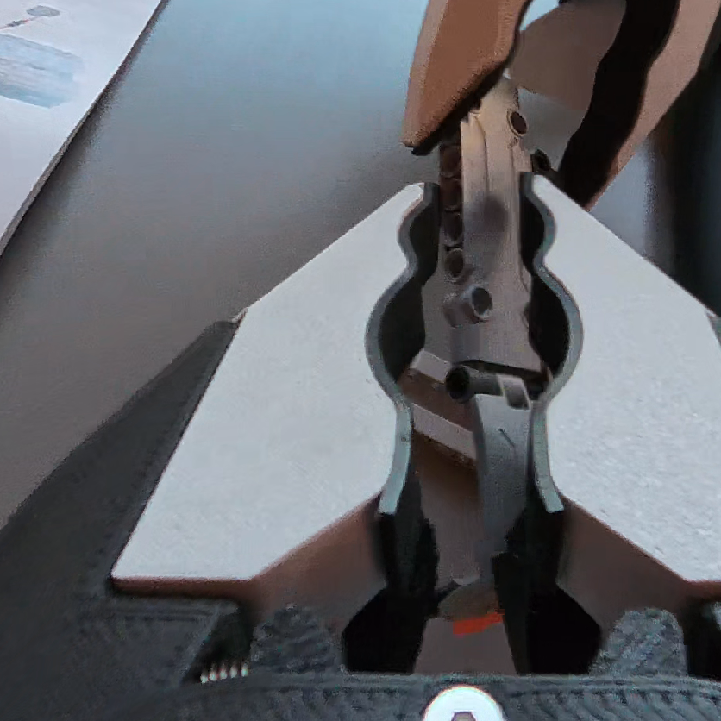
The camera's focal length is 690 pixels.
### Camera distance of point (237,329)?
Roughly 9.9 centimeters.

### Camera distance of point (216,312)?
Roughly 21.6 centimeters.

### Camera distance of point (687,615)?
Roughly 6.3 centimeters.

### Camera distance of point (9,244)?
Roughly 21.3 centimeters.

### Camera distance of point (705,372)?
Roughly 8.1 centimeters.

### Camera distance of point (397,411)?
Roughly 8.4 centimeters.

